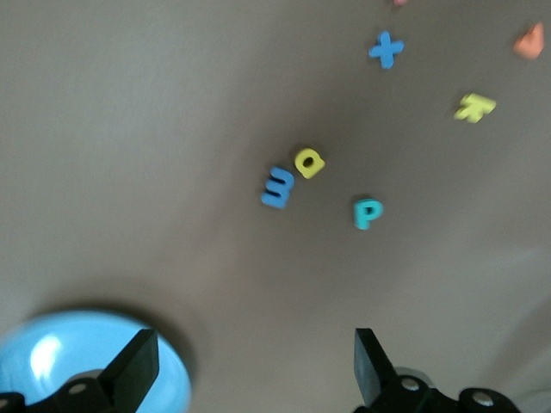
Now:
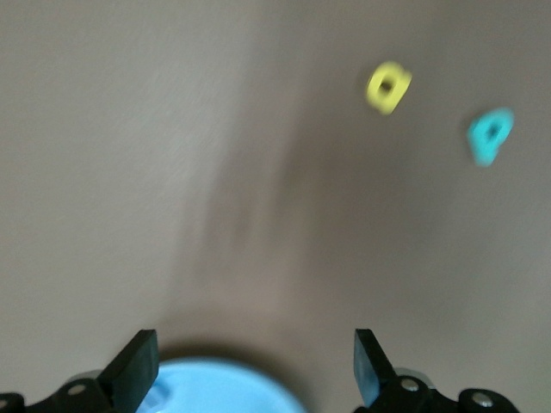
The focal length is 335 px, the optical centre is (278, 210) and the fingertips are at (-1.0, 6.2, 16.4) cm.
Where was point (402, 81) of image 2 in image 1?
[318, 163]
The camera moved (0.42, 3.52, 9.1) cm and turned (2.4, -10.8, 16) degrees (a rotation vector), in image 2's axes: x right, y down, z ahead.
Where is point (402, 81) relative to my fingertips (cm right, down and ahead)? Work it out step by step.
In image 1: (318, 163)
Lens distortion: small
Corrected for the turn = (318, 163) rotated by (-2.4, 10.8, -16) degrees = (370, 157)
Shift in y = 157 − 81 = 76 px
Pixels from centre = 157 − 210 = -53 px
Depth = (focal length × move down − pixels from centre × move ahead) / shift = (335 × 3.52 − (-53) × 9.1) / 76 = (1179.2 − (-482.3)) / 76 = 1661.5 / 76 = 21.9 cm
Right of the camera = (x − centre x) × depth / focal length = (402 − 278) × 21.9 / 335 = 8.1 cm
Down from the camera = (y − centre y) × depth / focal length = (81 − 210) × 21.9 / 335 = -8.4 cm
Offset = (right, down, depth) − fingertips = (8.1, -8.4, 21.9) − (-1.0, 6.2, 16.4) = (9.1, -14.6, 5.5) cm
Would closing now pinch that exact spot? no
